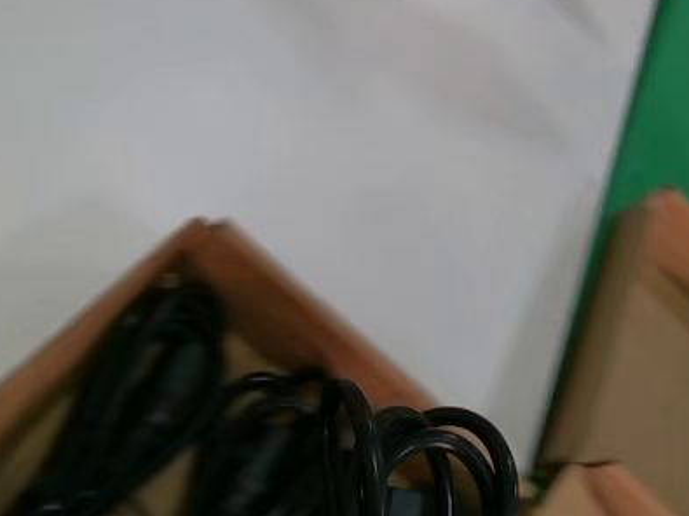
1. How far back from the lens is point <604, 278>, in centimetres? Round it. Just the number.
46
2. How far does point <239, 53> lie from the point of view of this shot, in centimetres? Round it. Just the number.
38
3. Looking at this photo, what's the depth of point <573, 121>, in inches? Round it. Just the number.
22
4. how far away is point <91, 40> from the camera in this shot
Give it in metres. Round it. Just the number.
0.33
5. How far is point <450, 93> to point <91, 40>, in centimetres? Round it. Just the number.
24
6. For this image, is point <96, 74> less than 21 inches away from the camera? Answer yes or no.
Yes.
